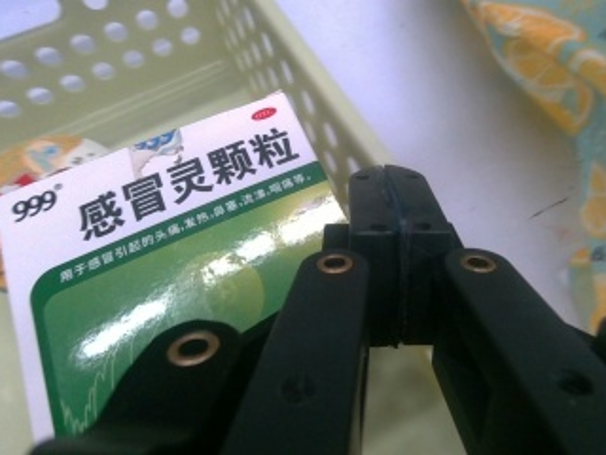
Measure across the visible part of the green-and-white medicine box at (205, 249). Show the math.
True size ≈ 8.3 cm
Edge pixels: (14, 323), (336, 200)
Apparent size = √((336 − 14)² + (323 − 200)²) = 345 px
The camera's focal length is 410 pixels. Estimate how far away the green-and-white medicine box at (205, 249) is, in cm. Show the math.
Depth = focal length × true size / apparent size = 410 × 8.3 / 345 = 9.9 cm
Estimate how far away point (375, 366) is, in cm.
16.8
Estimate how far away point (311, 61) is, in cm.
12.4
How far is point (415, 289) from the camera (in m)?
0.09
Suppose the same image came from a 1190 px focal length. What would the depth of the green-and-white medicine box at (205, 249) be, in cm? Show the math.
Depth = focal length × true size / apparent size = 1190 × 8.3 / 345 = 28.6 cm
